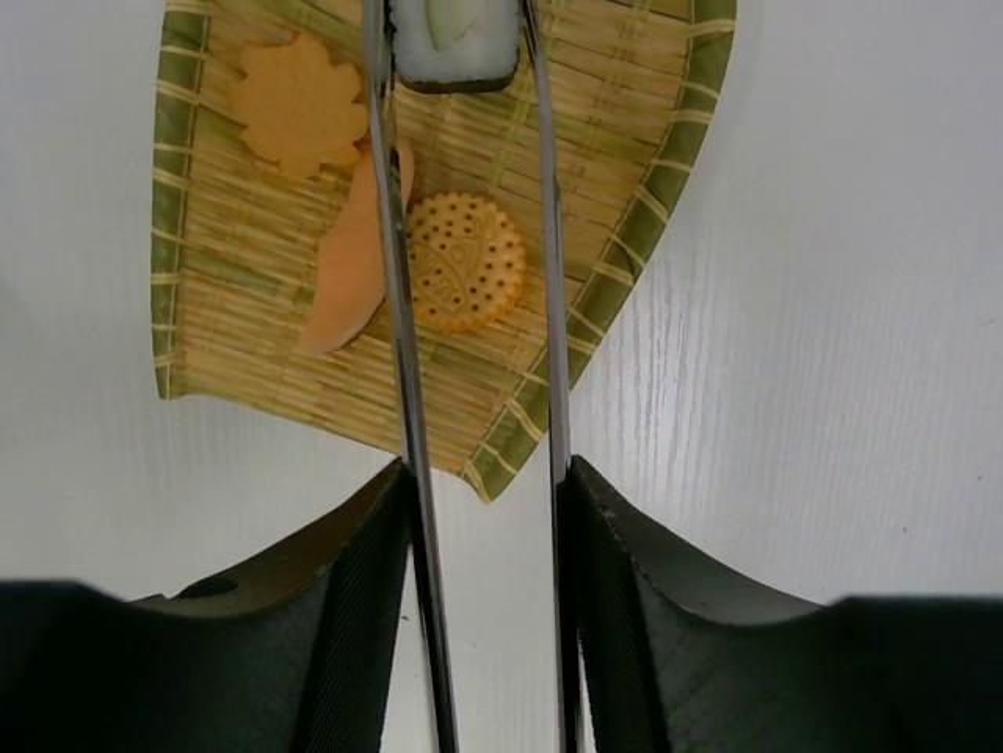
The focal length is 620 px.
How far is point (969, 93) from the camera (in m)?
0.221
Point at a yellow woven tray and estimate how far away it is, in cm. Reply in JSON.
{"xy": [638, 66], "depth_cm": 20.0}
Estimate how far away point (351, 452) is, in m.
0.249
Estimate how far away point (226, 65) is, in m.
0.194
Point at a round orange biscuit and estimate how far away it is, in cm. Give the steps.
Pixel: (464, 243)
Edges: (463, 194), (472, 328)
Span in pixels = sqrt((472 - 463)**2 + (328 - 194)**2) = 134 px
Real span ~ 4.6 cm
Distance = focal length * real span / span in pixels = 620 * 4.6 / 134 = 21.3 cm
